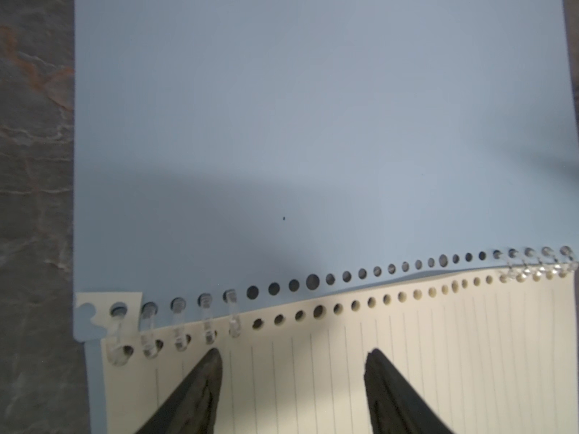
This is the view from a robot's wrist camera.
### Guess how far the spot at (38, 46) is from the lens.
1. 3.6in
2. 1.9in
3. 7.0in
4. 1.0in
1

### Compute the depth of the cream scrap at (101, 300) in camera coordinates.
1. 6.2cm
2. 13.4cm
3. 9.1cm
3

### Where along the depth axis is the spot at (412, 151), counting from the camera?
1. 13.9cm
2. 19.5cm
1

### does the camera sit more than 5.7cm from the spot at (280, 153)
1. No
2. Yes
2

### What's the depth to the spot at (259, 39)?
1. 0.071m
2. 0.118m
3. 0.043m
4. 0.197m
2

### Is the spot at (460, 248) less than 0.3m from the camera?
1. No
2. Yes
2

